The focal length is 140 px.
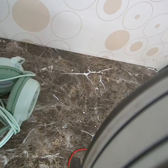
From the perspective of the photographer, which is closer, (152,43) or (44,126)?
(44,126)

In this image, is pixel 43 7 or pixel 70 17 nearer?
pixel 43 7

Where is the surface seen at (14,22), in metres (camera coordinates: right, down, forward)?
(-0.210, -0.174, 0.418)

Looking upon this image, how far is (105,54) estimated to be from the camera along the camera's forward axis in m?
0.625

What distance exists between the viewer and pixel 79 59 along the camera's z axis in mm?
555

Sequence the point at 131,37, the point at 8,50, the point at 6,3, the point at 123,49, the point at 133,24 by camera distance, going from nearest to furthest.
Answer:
the point at 6,3, the point at 8,50, the point at 133,24, the point at 131,37, the point at 123,49

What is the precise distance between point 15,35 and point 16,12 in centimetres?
8.0

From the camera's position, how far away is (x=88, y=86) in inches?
20.25

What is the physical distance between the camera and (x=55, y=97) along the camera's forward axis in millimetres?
431

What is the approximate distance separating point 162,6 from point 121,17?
14.1cm

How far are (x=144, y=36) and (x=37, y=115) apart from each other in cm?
50.9

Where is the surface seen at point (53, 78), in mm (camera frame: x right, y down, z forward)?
(-104, -17, 459)

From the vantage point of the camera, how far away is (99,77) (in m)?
0.560

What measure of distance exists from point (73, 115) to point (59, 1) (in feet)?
1.035

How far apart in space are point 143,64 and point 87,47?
36.4 centimetres

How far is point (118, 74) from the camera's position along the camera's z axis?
2.051ft

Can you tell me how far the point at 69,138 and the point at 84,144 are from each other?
0.049 meters

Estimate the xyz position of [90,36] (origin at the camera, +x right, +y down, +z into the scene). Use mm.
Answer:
(24, -168, 525)

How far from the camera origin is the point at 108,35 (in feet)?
1.758

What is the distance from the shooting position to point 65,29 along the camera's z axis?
18.81 inches

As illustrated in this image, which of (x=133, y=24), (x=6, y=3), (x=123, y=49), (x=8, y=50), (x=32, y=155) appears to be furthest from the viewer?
(x=123, y=49)

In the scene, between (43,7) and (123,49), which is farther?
(123,49)

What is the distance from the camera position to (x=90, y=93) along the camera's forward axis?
1.647 ft
